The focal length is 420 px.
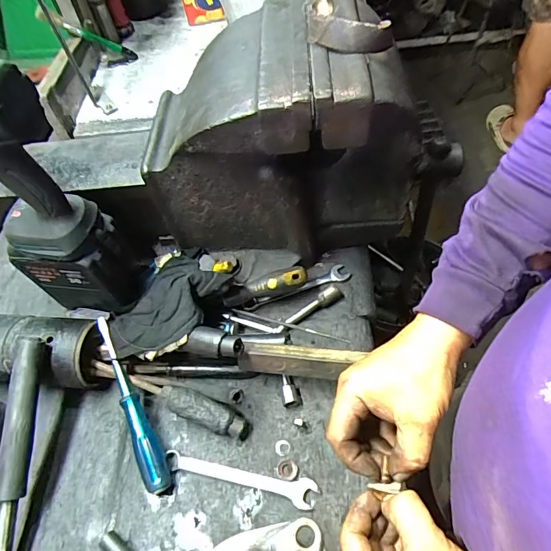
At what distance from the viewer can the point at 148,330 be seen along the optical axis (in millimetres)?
473

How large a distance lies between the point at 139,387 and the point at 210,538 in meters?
0.173

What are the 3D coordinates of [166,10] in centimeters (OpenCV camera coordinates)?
(-25.3, -61.5, 96.6)

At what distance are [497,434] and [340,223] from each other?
347mm

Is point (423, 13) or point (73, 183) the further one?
point (423, 13)

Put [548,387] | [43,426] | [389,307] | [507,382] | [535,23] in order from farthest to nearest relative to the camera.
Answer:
[535,23], [389,307], [43,426], [507,382], [548,387]

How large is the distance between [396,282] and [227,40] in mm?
823

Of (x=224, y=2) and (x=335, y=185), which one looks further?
(x=224, y=2)

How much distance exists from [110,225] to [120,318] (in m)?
0.115

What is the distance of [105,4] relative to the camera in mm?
850

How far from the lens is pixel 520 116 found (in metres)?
1.724

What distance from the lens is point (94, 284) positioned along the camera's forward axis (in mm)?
504

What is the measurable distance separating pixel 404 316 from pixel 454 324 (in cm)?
78.3

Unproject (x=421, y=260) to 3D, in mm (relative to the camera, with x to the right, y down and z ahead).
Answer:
(384, -40, 1094)

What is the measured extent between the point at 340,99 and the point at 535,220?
0.600 feet

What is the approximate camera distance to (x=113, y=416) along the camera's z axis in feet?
1.615

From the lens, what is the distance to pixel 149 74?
0.862 meters

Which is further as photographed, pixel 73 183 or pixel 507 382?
pixel 73 183

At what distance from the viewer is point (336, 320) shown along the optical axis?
1.742ft

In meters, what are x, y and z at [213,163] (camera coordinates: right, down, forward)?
(-0.065, -0.117, 0.437)

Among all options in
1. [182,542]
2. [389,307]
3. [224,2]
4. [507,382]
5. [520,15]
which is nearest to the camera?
[507,382]

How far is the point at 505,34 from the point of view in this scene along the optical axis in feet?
6.503

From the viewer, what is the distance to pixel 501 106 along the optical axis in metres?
1.904
